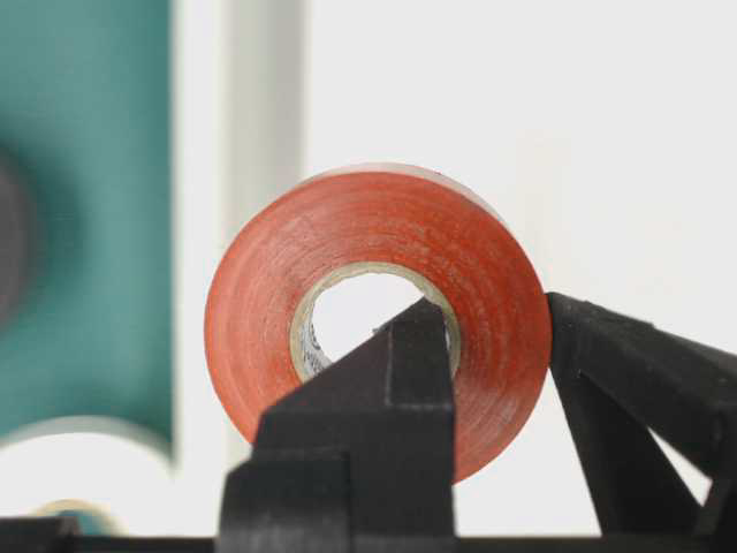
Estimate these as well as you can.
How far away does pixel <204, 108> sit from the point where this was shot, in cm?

19.6 centimeters

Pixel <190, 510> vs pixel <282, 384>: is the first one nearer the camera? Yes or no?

no

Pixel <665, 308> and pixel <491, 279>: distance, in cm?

16.0 centimeters

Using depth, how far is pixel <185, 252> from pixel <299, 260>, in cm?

6.3 centimeters

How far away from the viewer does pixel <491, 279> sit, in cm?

14.7 centimeters

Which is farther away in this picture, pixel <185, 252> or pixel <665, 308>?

pixel <665, 308>

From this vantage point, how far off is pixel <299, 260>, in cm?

14.8 centimeters

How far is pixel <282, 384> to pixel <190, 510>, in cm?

8.8 centimeters

